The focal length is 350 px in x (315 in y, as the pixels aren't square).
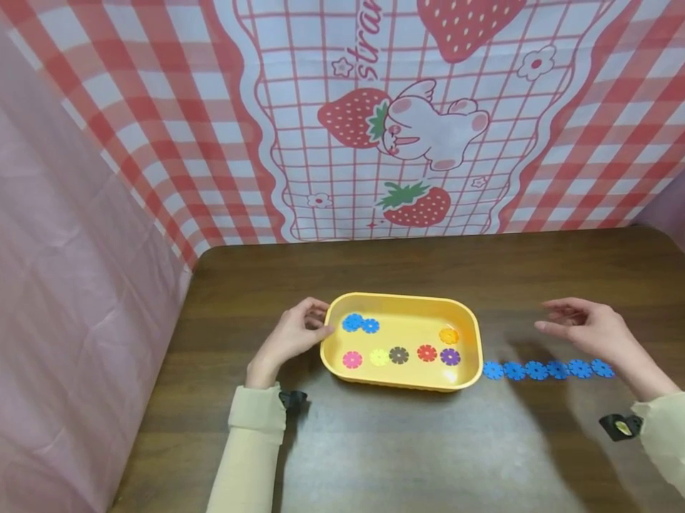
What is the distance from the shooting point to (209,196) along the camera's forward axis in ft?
2.147

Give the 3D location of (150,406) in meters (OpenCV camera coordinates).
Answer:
(-0.307, 0.266, 0.549)

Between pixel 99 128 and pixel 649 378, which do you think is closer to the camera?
pixel 649 378

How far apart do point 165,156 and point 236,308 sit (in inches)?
12.65

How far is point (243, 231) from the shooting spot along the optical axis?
748 millimetres

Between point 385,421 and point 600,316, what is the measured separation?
336 mm

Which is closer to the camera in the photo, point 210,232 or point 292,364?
point 292,364

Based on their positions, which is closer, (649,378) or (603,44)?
(649,378)

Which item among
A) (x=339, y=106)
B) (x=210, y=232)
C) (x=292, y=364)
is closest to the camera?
(x=339, y=106)

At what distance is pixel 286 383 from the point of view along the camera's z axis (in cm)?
56.9

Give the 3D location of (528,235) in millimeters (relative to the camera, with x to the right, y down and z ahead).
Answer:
(405, -50, 764)

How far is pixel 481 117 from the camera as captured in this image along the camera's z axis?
507 millimetres

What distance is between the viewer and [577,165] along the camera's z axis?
0.614m

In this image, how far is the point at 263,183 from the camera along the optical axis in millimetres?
623

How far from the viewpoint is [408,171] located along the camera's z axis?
592 mm

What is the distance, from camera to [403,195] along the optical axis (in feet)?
2.125

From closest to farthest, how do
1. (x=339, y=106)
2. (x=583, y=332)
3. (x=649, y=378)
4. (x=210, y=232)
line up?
(x=649, y=378)
(x=583, y=332)
(x=339, y=106)
(x=210, y=232)

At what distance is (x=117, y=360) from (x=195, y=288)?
9.23 inches

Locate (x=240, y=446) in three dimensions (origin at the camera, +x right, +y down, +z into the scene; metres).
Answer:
(-0.129, 0.268, 0.438)

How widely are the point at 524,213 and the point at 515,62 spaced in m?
0.357

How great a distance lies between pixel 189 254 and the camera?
727 millimetres

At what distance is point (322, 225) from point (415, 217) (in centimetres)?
19.3

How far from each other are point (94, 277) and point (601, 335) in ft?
2.073
